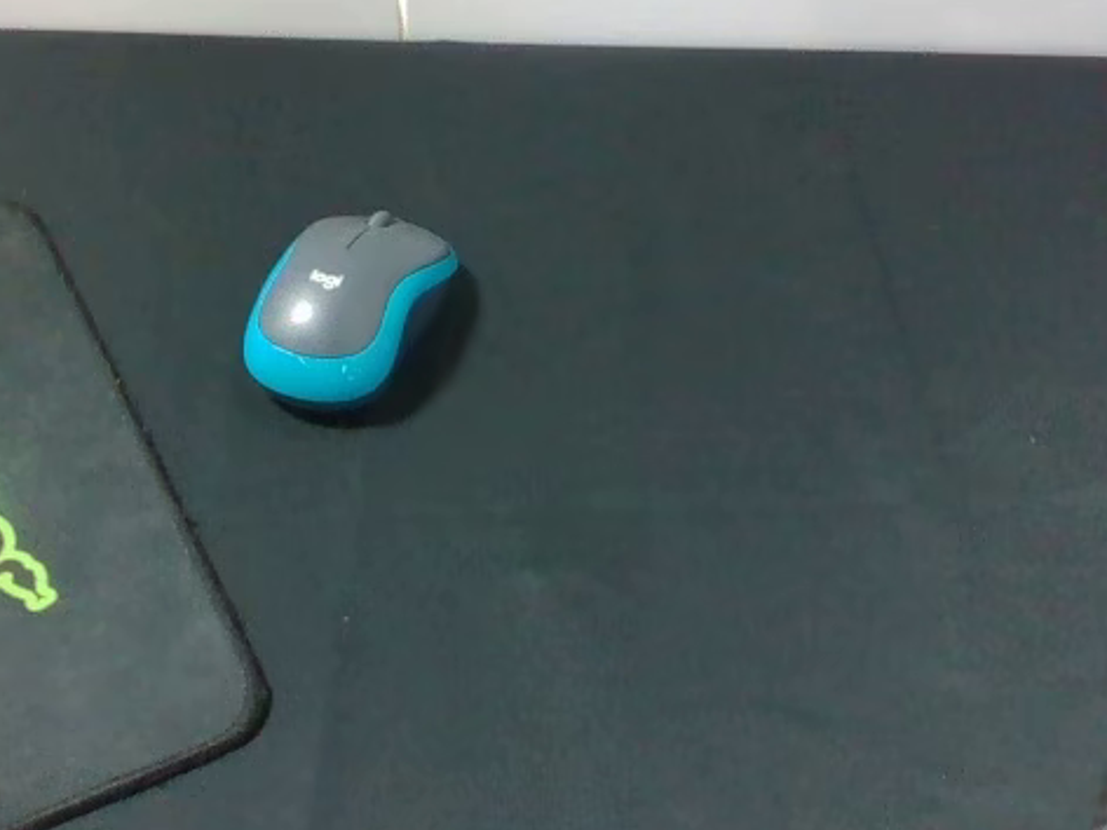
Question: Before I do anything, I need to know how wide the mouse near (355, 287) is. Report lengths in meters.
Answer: 0.055 m

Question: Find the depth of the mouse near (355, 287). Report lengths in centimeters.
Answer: 48.9 cm

